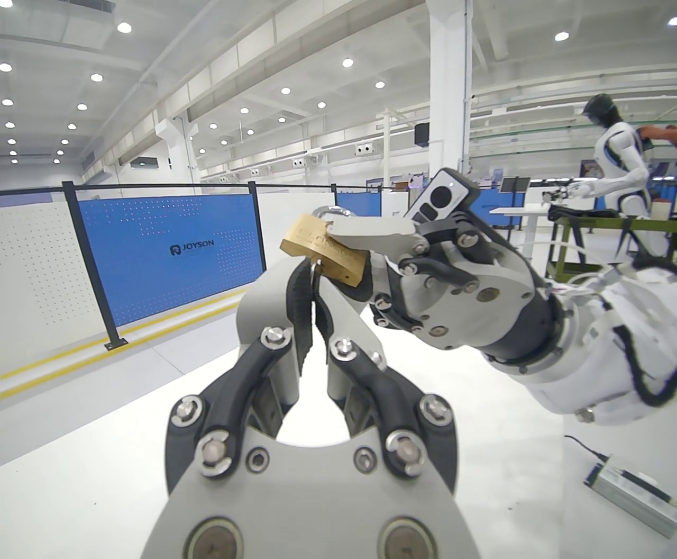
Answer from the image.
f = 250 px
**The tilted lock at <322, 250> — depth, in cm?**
14 cm

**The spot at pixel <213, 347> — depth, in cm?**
175 cm

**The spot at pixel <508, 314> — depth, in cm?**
15 cm

